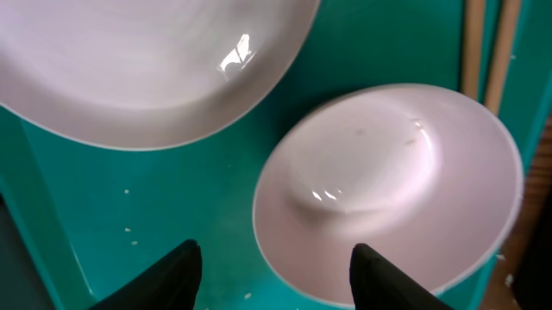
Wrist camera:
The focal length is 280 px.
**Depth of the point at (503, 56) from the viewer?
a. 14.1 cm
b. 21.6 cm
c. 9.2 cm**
a.

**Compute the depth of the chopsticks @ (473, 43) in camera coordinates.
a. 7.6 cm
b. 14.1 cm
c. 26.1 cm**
b.

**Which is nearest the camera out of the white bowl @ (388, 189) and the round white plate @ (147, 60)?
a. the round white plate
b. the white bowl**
a.

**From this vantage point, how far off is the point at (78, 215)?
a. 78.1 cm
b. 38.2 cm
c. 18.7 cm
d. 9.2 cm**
c.

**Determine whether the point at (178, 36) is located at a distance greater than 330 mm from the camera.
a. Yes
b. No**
b.

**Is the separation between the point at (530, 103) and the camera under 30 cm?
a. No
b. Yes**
b.

